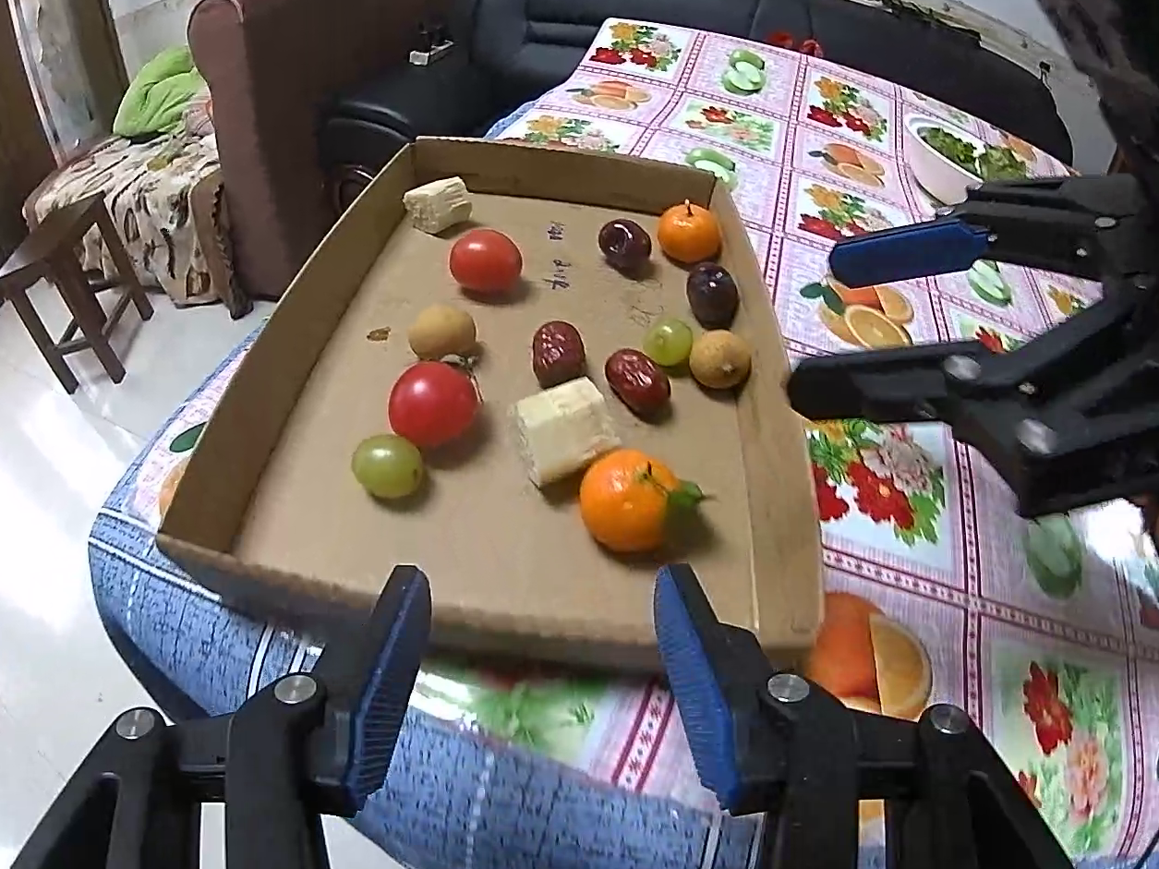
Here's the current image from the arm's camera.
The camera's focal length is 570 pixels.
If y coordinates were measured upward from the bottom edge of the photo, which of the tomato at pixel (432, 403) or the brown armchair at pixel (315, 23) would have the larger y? the brown armchair
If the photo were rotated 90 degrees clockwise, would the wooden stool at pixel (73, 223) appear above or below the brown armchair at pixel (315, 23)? above
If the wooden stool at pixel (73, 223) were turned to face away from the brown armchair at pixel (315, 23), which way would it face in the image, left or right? left
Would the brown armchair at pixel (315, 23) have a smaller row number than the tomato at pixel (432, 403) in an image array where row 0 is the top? yes
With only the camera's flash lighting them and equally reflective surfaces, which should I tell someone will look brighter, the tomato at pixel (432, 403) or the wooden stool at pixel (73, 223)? the tomato
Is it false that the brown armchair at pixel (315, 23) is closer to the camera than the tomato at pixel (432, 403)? yes
